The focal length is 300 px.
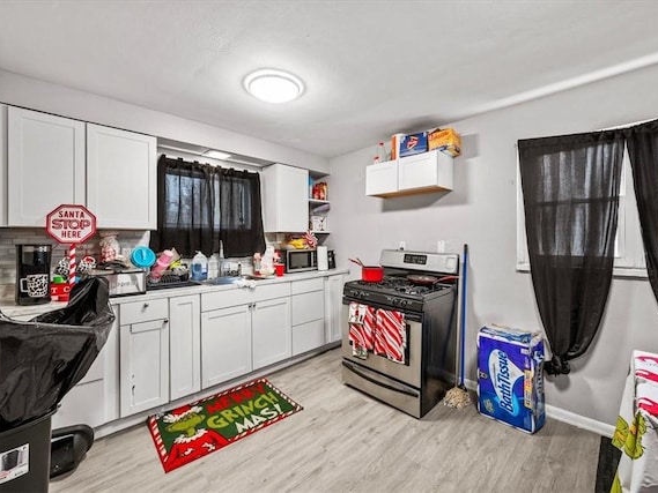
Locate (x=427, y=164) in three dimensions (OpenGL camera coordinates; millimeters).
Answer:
(870, 726, -2637)

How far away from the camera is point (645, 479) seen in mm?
1066

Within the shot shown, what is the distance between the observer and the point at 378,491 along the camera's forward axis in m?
1.64

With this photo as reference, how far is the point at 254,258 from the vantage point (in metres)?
3.38

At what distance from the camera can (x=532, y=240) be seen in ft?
7.46

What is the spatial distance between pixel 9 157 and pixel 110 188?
53 centimetres

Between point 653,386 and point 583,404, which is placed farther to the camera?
point 583,404

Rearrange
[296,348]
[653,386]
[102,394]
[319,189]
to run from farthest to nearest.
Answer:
[319,189] > [296,348] > [102,394] > [653,386]

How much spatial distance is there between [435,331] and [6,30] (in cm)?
323

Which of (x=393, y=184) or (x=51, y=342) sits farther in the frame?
(x=393, y=184)

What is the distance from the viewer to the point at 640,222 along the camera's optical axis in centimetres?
188

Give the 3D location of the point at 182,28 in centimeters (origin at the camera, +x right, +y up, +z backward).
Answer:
(-76, 113, -155)

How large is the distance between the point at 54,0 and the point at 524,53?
2452 mm

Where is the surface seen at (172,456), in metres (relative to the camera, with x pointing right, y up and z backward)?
(-0.98, -1.33, -1.88)

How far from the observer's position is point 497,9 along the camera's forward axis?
143cm

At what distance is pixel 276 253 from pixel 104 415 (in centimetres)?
205

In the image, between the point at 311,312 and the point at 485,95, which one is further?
the point at 311,312

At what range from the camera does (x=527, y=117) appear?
2.37m

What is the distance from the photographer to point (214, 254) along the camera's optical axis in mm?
3158

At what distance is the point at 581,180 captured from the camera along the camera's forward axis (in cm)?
207

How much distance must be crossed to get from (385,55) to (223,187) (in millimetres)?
2081

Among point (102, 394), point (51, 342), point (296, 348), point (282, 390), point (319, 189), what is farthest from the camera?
point (319, 189)

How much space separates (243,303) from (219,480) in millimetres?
1362
